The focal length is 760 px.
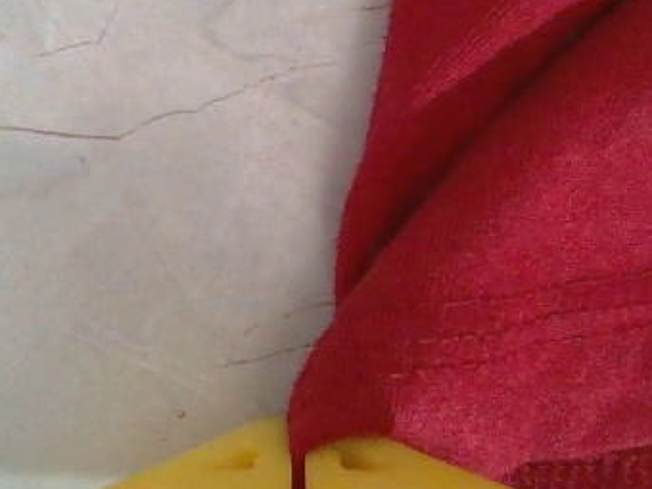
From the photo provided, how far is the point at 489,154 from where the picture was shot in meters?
0.094

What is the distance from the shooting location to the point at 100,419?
9.1cm

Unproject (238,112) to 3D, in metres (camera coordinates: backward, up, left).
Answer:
(-0.093, 0.017, 0.011)

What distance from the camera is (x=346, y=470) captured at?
79 millimetres

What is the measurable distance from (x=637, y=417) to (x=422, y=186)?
0.145 ft

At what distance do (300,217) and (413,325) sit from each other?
0.019 metres

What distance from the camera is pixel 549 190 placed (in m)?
0.094

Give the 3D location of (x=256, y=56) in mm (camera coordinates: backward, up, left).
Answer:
(-93, 24, 9)

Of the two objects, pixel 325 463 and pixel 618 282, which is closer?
pixel 325 463

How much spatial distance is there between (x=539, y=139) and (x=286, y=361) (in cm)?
4.2

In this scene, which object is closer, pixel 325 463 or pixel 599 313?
pixel 325 463

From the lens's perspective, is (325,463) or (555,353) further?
(555,353)

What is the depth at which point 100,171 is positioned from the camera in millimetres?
89

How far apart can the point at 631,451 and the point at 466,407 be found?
3.0 centimetres

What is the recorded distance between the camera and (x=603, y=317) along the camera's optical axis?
10.3cm

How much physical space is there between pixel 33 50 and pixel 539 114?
2.46 inches

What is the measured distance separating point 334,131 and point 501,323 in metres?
0.032

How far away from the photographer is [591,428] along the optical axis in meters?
0.105

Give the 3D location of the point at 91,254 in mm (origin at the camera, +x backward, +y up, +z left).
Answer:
(-90, -1, 28)

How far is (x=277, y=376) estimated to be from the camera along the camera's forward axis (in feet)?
0.318

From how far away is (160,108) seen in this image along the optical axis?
9.1cm
